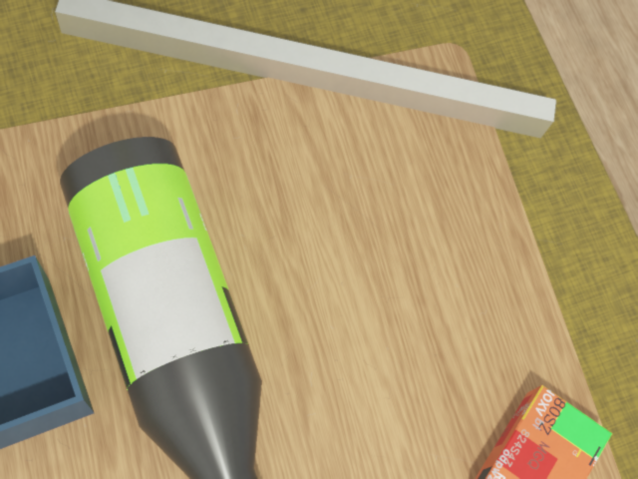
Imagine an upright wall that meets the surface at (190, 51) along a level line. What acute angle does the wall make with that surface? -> Roughly 0 deg.
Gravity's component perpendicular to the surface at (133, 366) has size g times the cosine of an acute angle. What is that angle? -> Roughly 53 deg.
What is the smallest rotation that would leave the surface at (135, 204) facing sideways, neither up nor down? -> Roughly 90 deg.
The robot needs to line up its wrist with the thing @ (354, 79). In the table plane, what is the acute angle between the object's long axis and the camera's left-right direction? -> Roughly 11 deg.
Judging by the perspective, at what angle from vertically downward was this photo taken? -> Roughly 20 deg.
